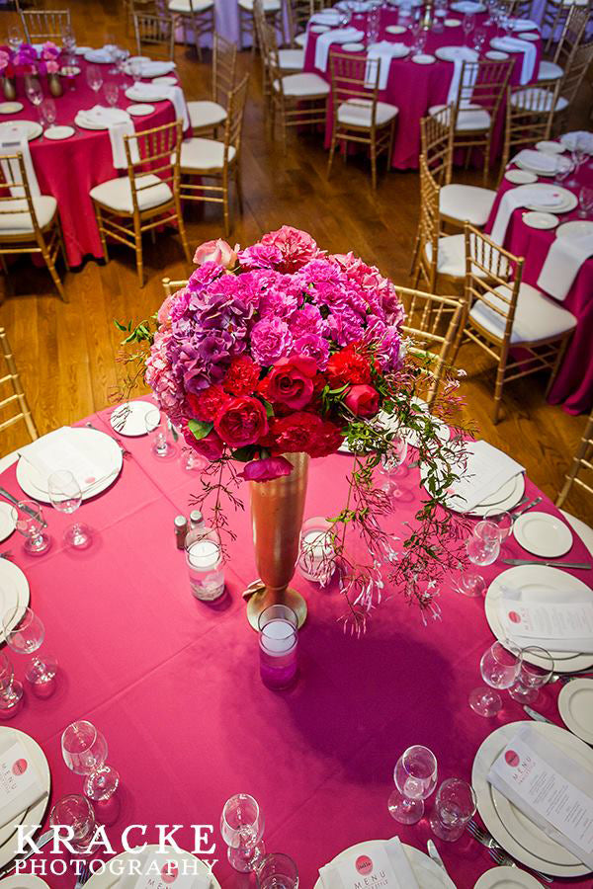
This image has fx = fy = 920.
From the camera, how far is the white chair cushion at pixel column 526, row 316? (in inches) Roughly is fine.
143 inches.
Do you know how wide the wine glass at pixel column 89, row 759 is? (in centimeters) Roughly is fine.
8 centimeters.
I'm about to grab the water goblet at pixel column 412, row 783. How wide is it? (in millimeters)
75 millimeters.
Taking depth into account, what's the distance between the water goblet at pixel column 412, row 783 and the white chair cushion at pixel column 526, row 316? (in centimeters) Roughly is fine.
236 centimeters.
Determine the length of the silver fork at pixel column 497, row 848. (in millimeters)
186 millimeters.
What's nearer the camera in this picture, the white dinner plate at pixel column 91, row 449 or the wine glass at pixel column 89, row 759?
The wine glass.
